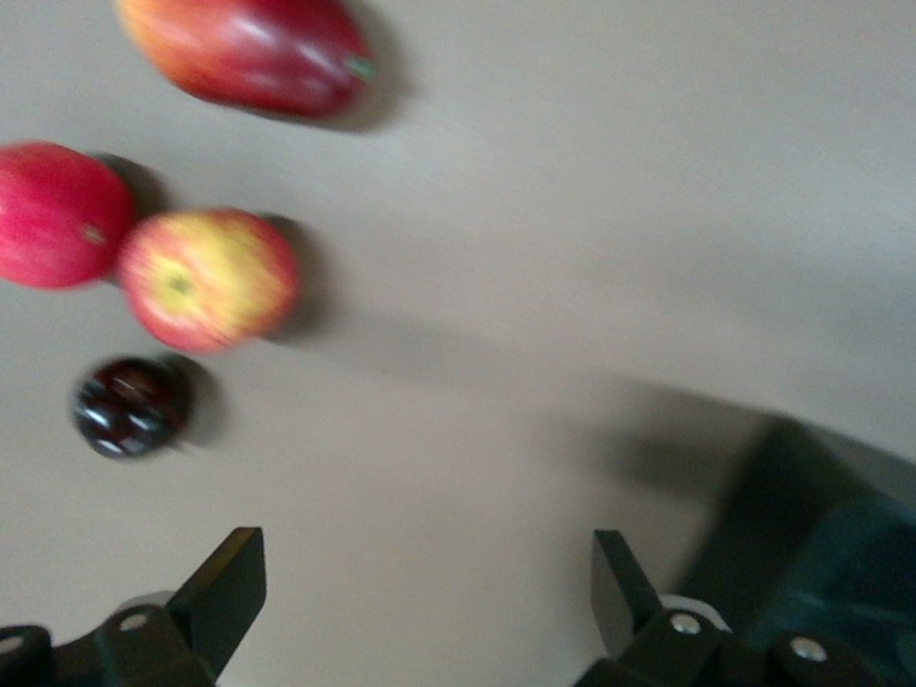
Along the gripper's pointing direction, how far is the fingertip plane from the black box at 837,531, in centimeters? 1.7
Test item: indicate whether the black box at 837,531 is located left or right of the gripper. right
